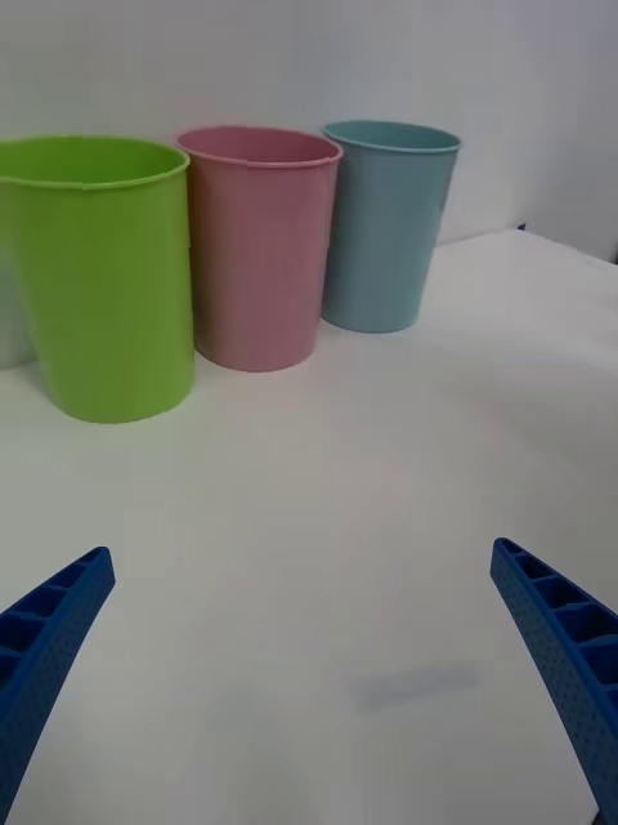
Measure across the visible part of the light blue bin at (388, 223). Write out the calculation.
Actual span: about 26.8 cm
Opposite edges: (391, 121), (391, 331)
Apparent span = 331 - 121 = 210 px
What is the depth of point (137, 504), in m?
0.42
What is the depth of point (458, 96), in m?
0.75
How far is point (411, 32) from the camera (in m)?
0.64
